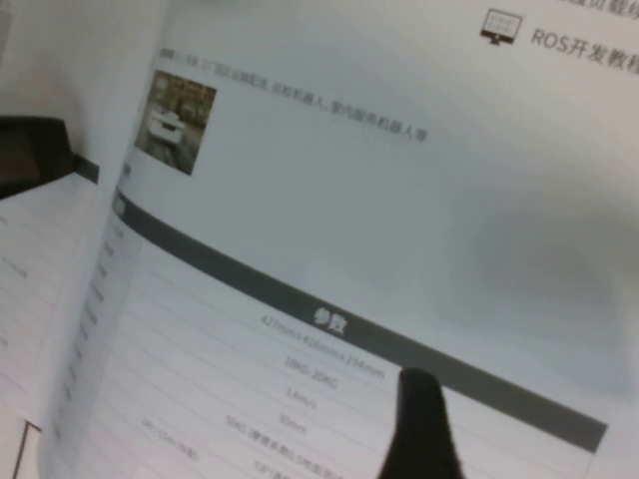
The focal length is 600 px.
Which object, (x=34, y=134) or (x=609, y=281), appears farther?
(x=34, y=134)

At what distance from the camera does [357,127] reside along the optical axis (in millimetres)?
163

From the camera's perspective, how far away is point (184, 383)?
193mm

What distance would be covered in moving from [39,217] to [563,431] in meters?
0.226

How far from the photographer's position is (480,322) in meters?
0.148

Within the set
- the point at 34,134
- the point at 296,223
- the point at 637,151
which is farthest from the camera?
the point at 34,134

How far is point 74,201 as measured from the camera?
257mm

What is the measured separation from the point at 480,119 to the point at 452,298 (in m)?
0.045

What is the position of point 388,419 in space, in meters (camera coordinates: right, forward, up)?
(0.019, 0.158, -0.044)

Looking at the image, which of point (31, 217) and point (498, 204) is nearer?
point (498, 204)

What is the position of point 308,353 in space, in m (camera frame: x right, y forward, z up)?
(-0.003, 0.170, -0.028)

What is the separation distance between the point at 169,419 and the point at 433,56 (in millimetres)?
136

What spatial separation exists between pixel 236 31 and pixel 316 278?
0.082m

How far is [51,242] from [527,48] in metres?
0.208

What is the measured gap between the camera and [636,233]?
5.34 inches

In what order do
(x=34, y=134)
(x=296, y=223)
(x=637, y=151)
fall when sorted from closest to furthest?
(x=637, y=151) < (x=296, y=223) < (x=34, y=134)

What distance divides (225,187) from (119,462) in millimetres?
101

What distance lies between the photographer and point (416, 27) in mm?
156

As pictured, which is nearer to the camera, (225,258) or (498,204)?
(498,204)

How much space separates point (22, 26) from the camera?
279 millimetres

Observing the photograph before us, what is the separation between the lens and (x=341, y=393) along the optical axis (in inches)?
6.49

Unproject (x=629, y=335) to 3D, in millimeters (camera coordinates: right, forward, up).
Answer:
(69, 135, -18)

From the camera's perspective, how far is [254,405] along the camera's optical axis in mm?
179
